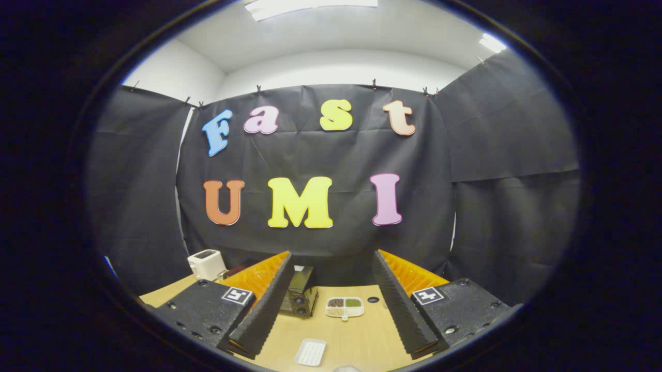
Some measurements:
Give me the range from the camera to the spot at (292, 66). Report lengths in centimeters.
97 cm

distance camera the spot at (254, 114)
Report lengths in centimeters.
90 cm

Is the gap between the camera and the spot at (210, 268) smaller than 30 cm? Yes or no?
No

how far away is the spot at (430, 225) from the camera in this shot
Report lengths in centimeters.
82 cm

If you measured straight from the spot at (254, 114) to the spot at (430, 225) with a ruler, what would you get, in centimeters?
134 cm

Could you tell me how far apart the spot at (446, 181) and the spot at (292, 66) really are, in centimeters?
152 cm

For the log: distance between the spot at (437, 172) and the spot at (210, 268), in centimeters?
142 cm

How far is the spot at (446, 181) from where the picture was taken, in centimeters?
84 cm

